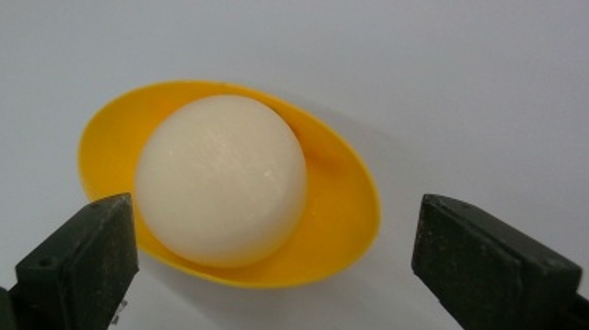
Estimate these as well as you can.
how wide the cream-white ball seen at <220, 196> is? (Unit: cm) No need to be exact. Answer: 6 centimetres
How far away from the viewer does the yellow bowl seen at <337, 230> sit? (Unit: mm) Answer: 138 millimetres
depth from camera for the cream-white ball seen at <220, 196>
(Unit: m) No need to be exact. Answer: 0.12 metres
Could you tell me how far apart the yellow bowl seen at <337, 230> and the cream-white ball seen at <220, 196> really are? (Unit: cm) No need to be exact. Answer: 5 centimetres
